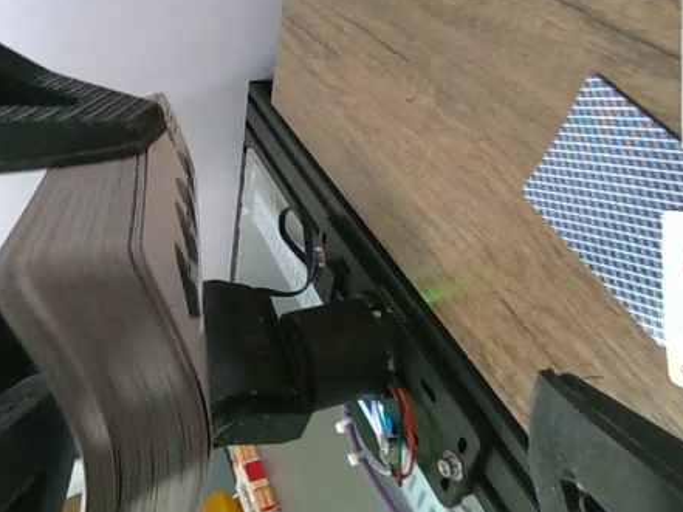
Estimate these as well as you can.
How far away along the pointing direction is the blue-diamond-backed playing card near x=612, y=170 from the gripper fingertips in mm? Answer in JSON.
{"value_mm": 137}
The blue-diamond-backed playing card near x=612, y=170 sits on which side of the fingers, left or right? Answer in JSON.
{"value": "right"}
